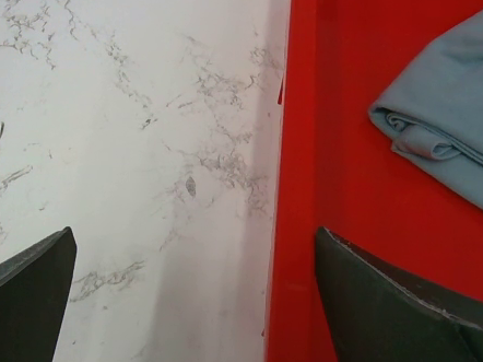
- What depth would a depth sensor at the camera report for the marble (cm)?
- 29.6 cm
- How far left or right of the fingertips is the marble (cm)?
- 9.4 cm left
